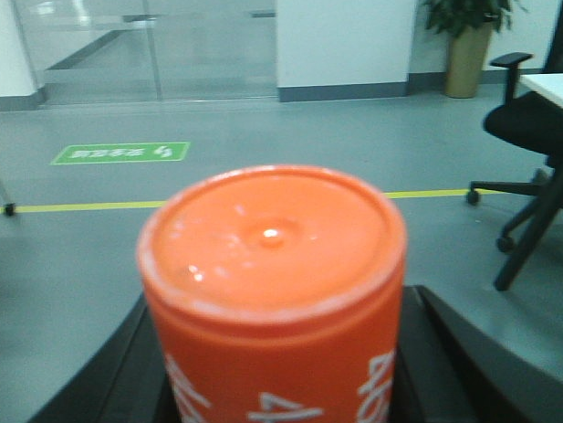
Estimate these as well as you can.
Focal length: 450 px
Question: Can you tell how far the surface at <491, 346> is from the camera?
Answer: I'd estimate 8.4 centimeters.

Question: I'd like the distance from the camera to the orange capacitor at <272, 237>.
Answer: The orange capacitor at <272, 237> sits about 8.2 centimeters away.

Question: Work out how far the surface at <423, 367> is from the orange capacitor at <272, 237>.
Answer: I'd say 3.7 centimeters.

